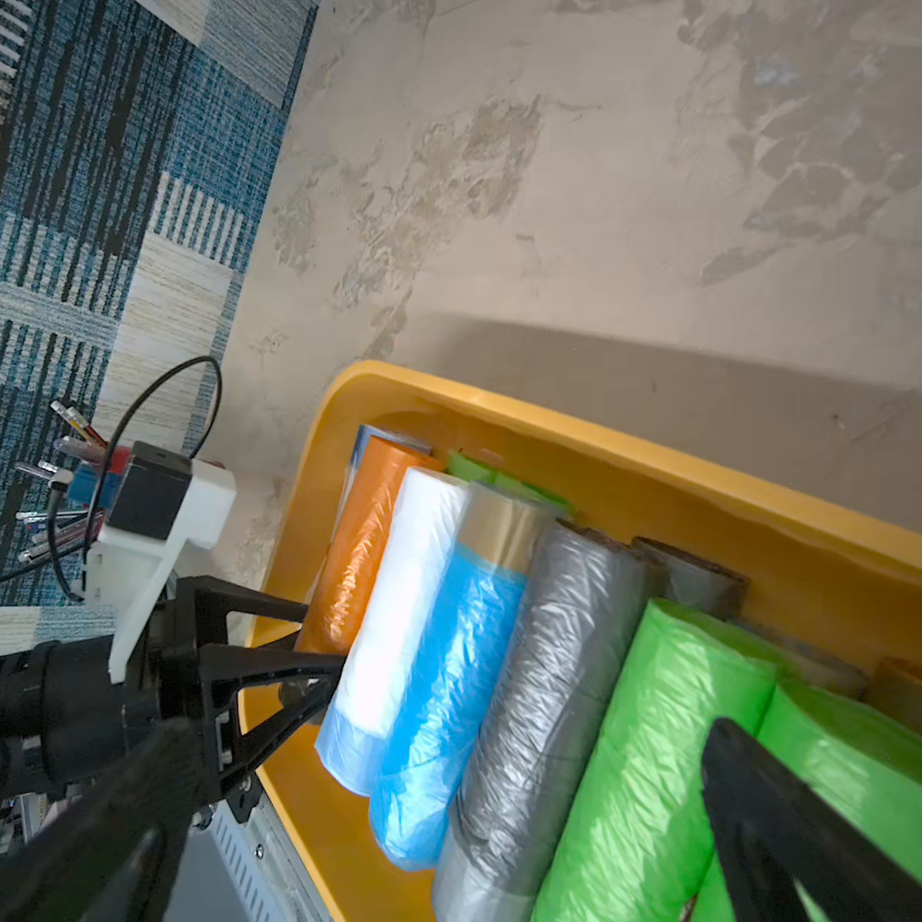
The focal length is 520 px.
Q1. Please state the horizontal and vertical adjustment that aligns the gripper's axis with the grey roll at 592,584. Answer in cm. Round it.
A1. right 5 / down 3

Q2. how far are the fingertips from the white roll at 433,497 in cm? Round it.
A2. 15

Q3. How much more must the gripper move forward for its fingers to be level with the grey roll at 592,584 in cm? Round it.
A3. 8

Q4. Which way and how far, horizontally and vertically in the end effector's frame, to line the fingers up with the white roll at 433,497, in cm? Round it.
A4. left 1 / down 4

